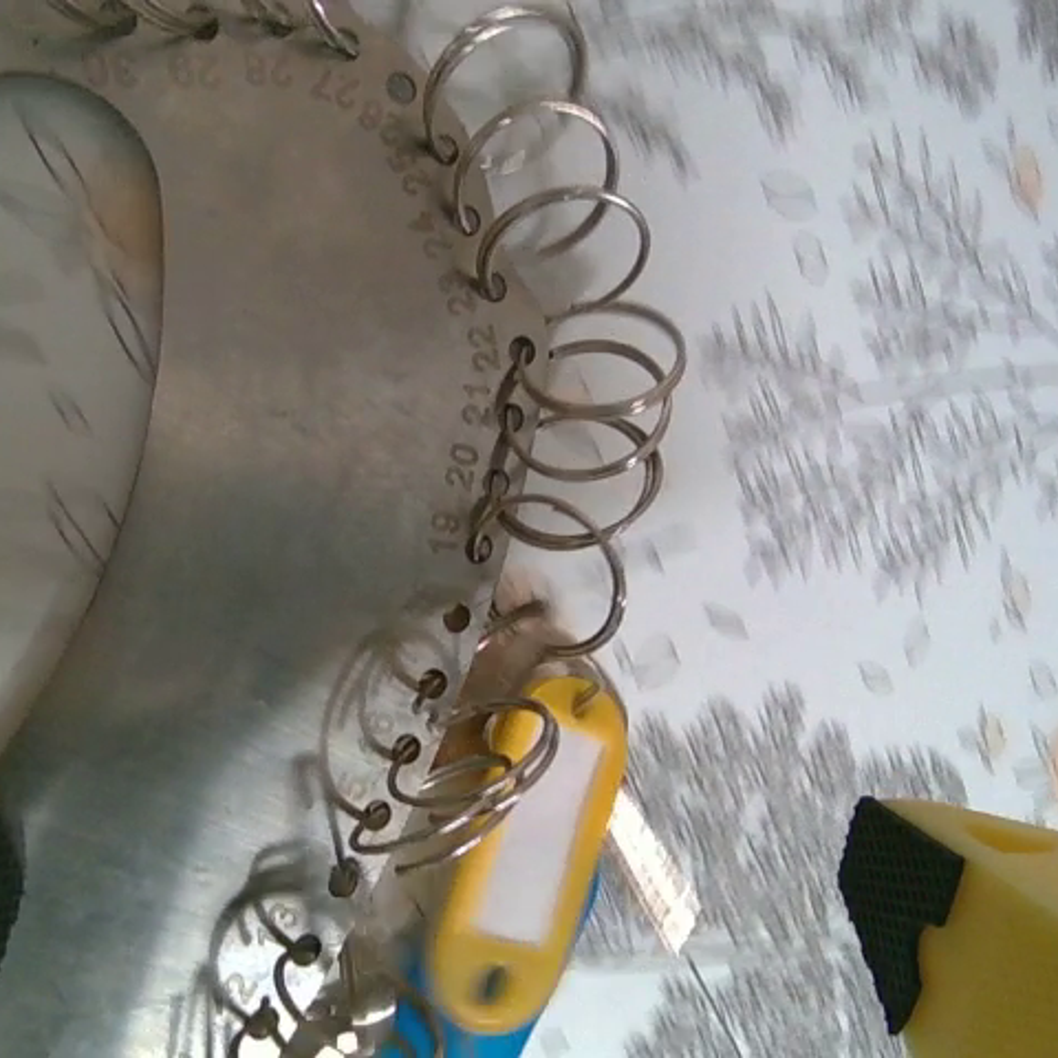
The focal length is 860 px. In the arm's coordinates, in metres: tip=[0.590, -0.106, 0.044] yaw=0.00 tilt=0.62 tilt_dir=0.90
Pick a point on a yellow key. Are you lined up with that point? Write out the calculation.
Yellow key: pixel (532, 849)
Going straight down, the gripper lands at: (356, 795)
Error right in the picture ≈ 0.025 m
Error up in the picture ≈ -0.010 m
Picture right, in the arm's axes = (cos(yaw), sin(yaw)) = (cos(0.00), sin(0.00)) = (1.000, 0.000)
Picture up, in the arm's axes = (-sin(yaw), cos(yaw)) = (0.000, 1.000)
Move = error right · picture right + error up · picture up = 0.025 · (1.000, 0.000) + (-0.010) · (0.000, 1.000) = (0.025, -0.010) m
Target = tip + move = (0.590, -0.106) + (0.025, -0.010) = (0.615, -0.116) m
Distance to move = √(0.025² + (-0.010)²) = 0.027 m
Lined up (within 0.02 m)? 0.027 ≥ 0.02, so no
